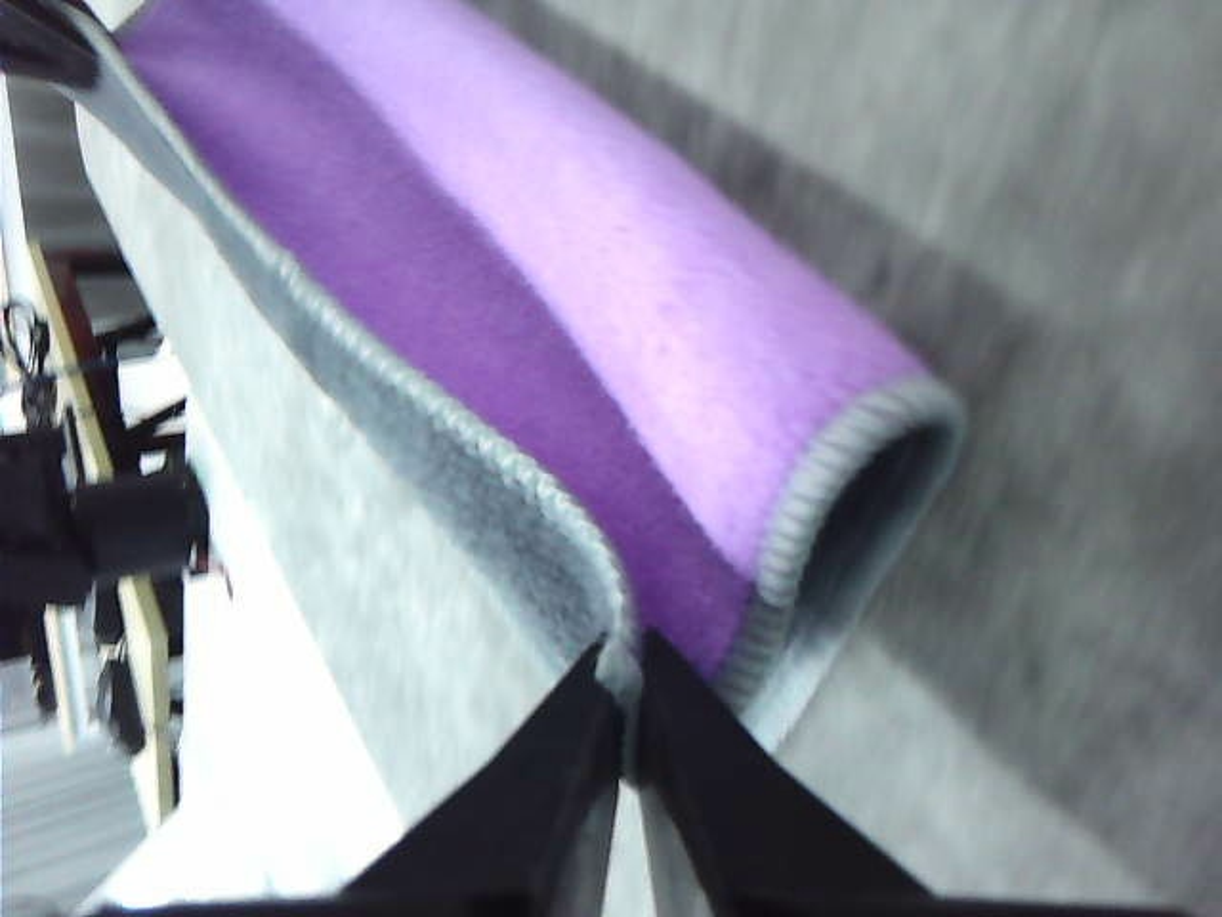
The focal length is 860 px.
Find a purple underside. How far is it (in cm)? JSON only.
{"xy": [298, 148], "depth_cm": 18.6}
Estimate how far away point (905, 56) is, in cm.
11.0
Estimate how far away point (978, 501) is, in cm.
11.0
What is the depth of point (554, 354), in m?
0.148
